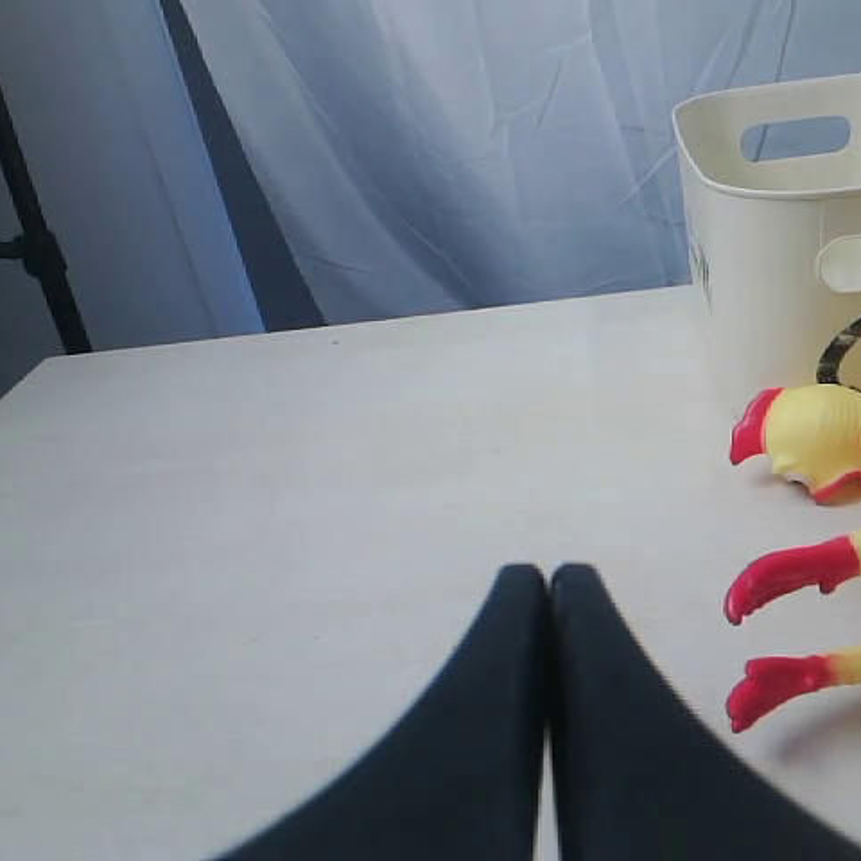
> Say the depth of the red feet at pixel (788, 576). Reply in plain English.
11.3 in.
> How far do the fingertips need to slide left or right to match up with the red feet at pixel (788, 576)? Reply in plain English.
That's 3.1 in right.
